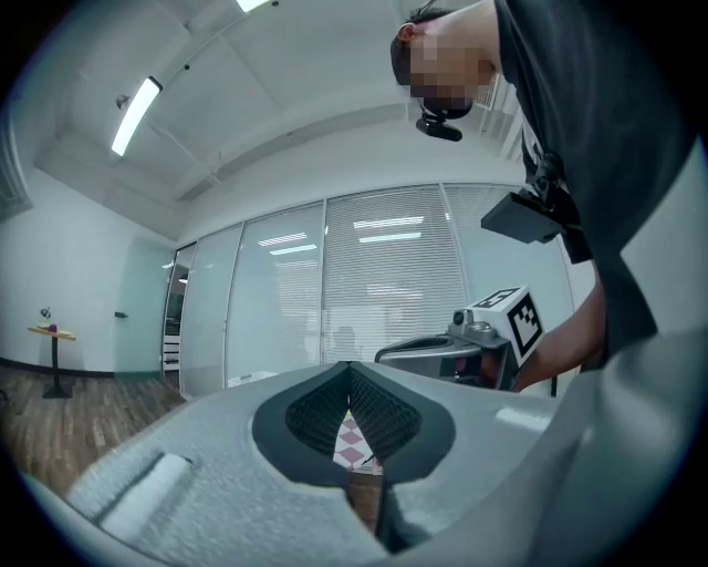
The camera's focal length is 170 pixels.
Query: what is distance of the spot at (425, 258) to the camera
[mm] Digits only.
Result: 1214
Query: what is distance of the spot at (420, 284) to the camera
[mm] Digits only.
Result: 1182
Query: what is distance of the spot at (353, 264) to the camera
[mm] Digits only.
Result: 1344
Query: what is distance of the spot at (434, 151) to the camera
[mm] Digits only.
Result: 1399
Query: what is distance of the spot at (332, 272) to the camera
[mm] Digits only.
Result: 1370
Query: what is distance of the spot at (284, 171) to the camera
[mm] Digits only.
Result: 1862
